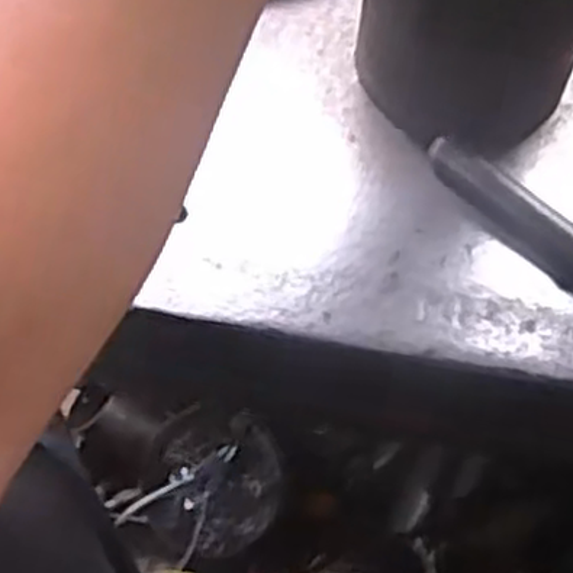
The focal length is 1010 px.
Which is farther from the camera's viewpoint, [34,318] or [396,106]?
[396,106]

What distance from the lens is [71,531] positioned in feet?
1.58

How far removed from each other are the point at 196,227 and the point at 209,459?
369mm

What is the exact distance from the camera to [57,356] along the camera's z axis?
269 millimetres

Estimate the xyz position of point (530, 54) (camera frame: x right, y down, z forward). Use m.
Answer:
(0.129, -0.122, 0.536)

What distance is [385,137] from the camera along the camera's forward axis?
0.61 meters

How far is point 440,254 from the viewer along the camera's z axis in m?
0.56

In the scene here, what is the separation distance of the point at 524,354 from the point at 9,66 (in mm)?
360

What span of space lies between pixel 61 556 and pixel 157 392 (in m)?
0.42

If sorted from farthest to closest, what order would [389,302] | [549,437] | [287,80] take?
[549,437]
[287,80]
[389,302]

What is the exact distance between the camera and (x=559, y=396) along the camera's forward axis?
70.4 centimetres

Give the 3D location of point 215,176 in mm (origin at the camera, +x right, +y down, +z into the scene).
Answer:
(-41, -64, 589)

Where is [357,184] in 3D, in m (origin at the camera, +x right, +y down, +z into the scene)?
(0.042, -0.059, 0.591)

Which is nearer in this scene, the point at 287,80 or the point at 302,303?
the point at 302,303

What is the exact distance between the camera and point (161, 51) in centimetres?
27.5

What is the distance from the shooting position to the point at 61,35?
258 mm

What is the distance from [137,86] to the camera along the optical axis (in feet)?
0.89

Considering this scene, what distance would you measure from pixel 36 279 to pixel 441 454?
0.73 m

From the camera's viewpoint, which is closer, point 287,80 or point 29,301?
point 29,301

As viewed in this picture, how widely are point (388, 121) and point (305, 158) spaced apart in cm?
5.7

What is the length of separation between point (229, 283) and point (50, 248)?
30.1cm

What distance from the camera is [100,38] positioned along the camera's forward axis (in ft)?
0.86

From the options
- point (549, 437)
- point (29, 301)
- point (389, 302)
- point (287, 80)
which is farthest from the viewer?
point (549, 437)
